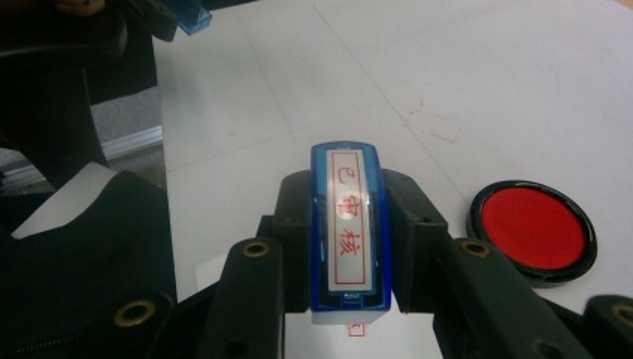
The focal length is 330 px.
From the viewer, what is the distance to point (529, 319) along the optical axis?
0.051 meters

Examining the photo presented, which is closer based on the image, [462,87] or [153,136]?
[462,87]

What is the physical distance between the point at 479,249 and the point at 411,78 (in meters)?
0.265

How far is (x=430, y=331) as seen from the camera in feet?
0.574

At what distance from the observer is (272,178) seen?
0.818ft

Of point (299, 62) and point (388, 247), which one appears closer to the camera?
point (388, 247)

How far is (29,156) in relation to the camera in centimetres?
34.0

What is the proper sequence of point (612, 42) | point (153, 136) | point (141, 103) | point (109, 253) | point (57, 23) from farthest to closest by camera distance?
1. point (141, 103)
2. point (153, 136)
3. point (612, 42)
4. point (57, 23)
5. point (109, 253)

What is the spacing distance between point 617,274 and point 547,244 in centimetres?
4.2

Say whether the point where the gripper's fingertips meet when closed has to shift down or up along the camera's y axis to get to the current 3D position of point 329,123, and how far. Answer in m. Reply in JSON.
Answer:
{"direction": "up", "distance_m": 0.057}

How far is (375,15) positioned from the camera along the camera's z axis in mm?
376

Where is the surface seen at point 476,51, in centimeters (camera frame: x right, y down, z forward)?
(16.2, -12.8, 32.2)

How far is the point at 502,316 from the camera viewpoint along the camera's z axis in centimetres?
5.2

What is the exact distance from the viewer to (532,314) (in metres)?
0.052

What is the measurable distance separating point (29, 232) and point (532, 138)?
0.447 m

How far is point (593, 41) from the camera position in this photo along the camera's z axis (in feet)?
1.041

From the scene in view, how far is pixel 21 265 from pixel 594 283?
0.401m

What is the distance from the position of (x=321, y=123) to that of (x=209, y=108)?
10.9 centimetres

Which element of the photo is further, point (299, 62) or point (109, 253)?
point (299, 62)

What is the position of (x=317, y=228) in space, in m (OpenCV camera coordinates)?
(0.001, 0.013, 0.086)

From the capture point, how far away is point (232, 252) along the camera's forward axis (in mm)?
70

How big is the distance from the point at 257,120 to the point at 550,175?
23.2cm

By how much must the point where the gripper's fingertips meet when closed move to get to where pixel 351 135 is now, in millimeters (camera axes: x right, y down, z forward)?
(21, -45, 157)

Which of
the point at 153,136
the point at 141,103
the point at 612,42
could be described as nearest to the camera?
the point at 612,42

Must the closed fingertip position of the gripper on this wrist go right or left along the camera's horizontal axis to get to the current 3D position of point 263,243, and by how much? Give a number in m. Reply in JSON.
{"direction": "left", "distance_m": 0.021}

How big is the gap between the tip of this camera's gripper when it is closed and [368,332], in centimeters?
10.2

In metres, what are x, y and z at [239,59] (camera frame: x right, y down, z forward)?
(-0.081, -0.130, 0.348)
